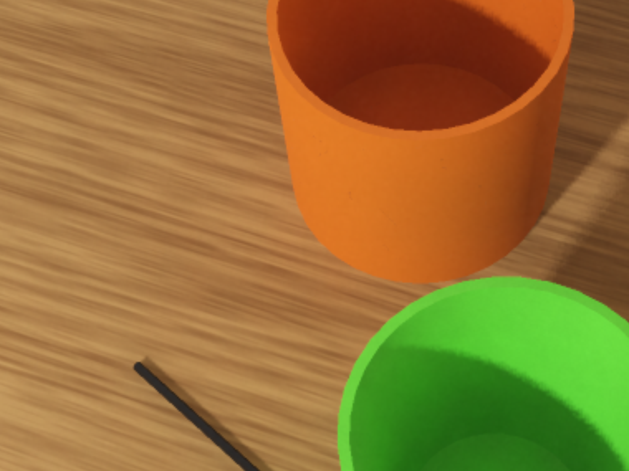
1. Compared to the cup at (510, 447), how much farther from the lens is the mug at (419, 58)?
A) 0.04 metres
B) 0.07 metres
C) 0.02 metres
B
2. between the spot at pixel (72, 119) and the spot at pixel (462, 453) which is further from camera
A) the spot at pixel (462, 453)
B) the spot at pixel (72, 119)
B
3. is the spot at pixel (293, 179) more distant from the lens than the spot at pixel (408, 149)
A) Yes
B) No
A
4. Is the distance from the camera to the spot at pixel (535, 382) greater than the distance to the spot at pixel (38, 55)?
A) Yes
B) No
B
